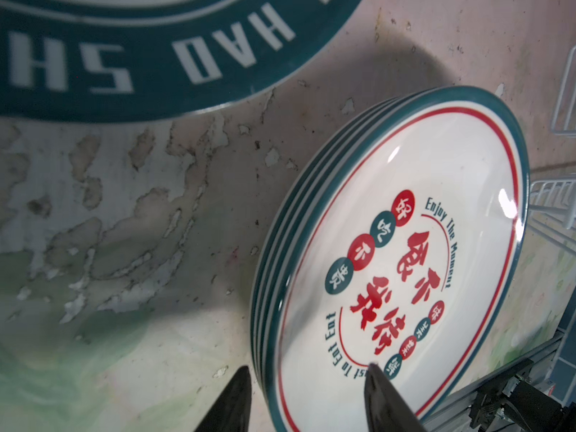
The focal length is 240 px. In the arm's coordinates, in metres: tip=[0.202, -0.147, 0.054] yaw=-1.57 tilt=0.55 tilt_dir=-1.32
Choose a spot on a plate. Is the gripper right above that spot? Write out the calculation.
Plate: at (393, 266)
Where the gripper would land: (288, 353)
Gap right in the image ≈ 0.075 m
Gap up in the image ≈ 0.016 m
Image right, in the arm's axes = (cos(yaw), sin(yaw)) = (cos(-1.57), sin(-1.57)) = (0.001, -1.000)
Image up, in the arm's axes = (-sin(yaw), cos(yaw)) = (1.000, 0.001)
Move = gap right × image right + gap up × image up = 0.075 × (0.001, -1.000) + 0.016 × (1.000, 0.001) = (0.016, -0.075) m
Target = tip + move = (0.202, -0.147) + (0.016, -0.075) = (0.218, -0.222) m
Distance to move = √(0.016² + (-0.075)²) = 0.077 m
Lined up (within 0.02 m)? 0.077 ≥ 0.02, so no
